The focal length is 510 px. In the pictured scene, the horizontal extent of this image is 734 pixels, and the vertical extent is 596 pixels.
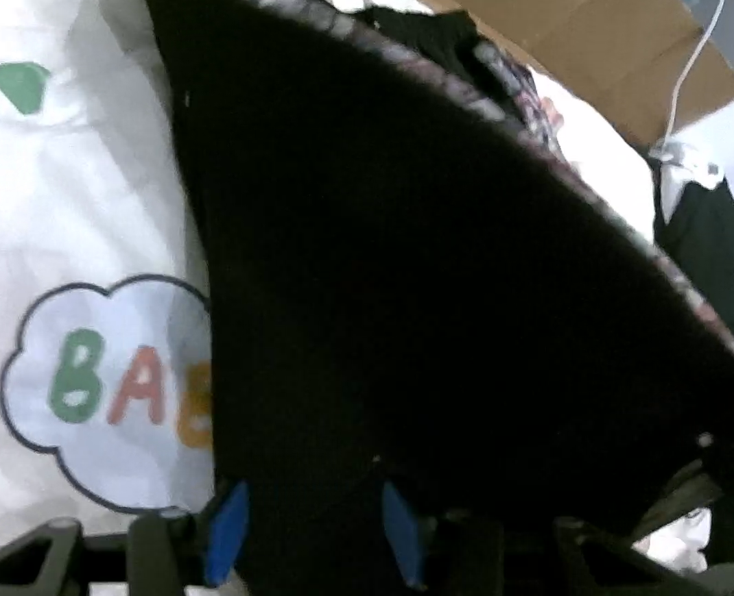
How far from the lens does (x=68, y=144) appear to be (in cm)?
24.7

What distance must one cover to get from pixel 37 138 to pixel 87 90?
4.7cm

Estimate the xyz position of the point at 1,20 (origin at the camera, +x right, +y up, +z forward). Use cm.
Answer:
(-23.3, 20.0, 24.1)

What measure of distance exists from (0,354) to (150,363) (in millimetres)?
77

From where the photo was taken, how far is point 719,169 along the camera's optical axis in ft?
1.98

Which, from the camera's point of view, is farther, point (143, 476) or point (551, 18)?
point (551, 18)

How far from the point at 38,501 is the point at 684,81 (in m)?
0.76

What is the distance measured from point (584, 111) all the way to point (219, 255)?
19.15 inches

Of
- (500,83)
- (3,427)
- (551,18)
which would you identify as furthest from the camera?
(551,18)

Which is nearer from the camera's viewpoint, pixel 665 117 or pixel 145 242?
pixel 145 242

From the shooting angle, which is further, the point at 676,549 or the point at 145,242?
the point at 676,549

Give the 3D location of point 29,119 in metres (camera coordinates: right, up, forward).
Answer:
(-0.189, 0.112, 0.238)

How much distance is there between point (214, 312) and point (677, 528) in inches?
20.35

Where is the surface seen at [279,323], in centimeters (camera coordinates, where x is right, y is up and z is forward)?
(-4.3, -1.2, 24.8)

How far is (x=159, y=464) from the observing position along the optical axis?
8.62 inches

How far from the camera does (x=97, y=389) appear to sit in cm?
21.6

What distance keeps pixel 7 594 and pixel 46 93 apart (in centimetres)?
29.3

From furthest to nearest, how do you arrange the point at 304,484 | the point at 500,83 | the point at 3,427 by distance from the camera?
the point at 500,83 > the point at 304,484 > the point at 3,427

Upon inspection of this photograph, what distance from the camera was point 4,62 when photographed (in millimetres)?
237

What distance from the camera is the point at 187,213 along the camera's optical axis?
271 millimetres

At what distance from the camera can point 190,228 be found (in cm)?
26.9

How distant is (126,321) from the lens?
23.4cm

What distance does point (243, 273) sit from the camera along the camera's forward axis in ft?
0.83
